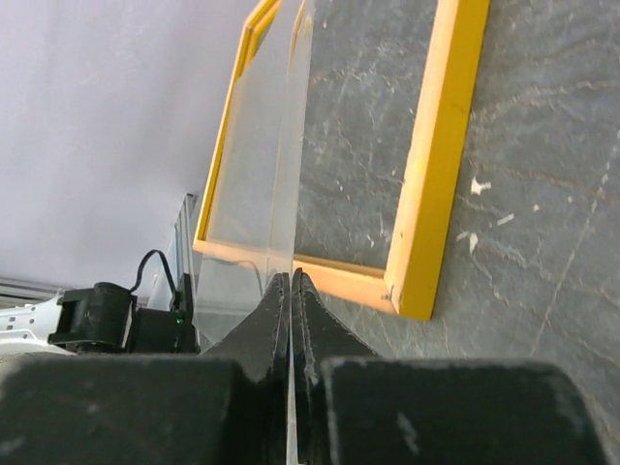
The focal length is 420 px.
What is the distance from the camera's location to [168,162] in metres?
0.740

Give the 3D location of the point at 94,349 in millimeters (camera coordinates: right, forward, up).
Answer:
(-251, 476, -136)

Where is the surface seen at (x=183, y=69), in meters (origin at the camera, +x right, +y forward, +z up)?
(-0.201, 0.659, 0.260)

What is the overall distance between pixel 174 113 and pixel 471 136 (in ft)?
1.971

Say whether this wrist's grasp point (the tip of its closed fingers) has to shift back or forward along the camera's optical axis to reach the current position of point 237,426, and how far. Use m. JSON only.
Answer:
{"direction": "back", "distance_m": 0.111}

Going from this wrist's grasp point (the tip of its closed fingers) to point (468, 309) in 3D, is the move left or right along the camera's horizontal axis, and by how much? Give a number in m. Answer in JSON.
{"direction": "right", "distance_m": 0.073}

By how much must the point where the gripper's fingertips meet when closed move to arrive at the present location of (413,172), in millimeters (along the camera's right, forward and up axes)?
(55, 50, 45)

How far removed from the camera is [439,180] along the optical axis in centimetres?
19.5

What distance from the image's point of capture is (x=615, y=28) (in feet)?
0.495

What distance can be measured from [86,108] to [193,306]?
36.9 centimetres

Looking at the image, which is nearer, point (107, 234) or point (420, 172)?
point (420, 172)

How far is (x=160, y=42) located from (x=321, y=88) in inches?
15.58

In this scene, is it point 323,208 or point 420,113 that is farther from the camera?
point 323,208

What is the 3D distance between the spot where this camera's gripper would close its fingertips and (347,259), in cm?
12.1

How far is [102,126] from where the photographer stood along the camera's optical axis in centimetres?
67.9

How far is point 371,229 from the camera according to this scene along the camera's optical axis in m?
0.252

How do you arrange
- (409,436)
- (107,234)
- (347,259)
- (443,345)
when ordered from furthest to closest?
(107,234)
(347,259)
(443,345)
(409,436)

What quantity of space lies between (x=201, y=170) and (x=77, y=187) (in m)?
0.221

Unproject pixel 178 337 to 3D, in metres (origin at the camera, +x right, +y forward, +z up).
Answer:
(-0.169, 0.532, -0.135)

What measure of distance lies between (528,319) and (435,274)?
0.152ft

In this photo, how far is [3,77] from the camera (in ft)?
1.976

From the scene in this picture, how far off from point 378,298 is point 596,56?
0.128 metres

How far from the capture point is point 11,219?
72.6 cm

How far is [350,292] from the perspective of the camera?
22.2 centimetres

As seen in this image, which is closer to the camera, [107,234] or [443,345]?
[443,345]

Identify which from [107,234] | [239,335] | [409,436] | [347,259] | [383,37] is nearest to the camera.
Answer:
[409,436]

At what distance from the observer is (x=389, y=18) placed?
0.286 metres
